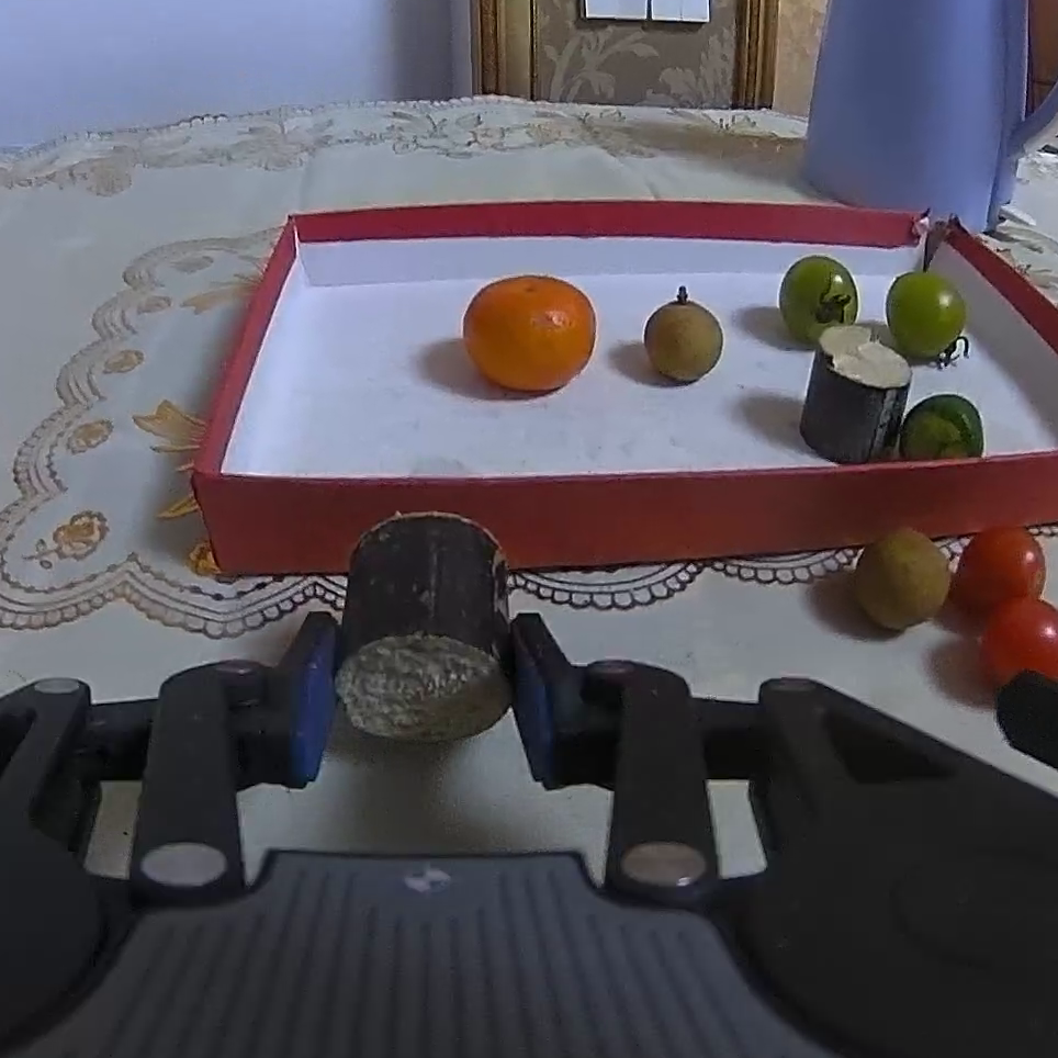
Prompt: The brown longan or the green fruit, which one's closer?
Response: the green fruit

Prompt: From this photo, how wide is the brown longan?
Response: 29 mm

Prompt: Which is the more faraway one, the blue kettle or the red tray?
Response: the blue kettle

Prompt: Using depth, how far is the green fruit near x=940, y=428 from the blue kettle near x=931, y=54?
Response: 307 mm

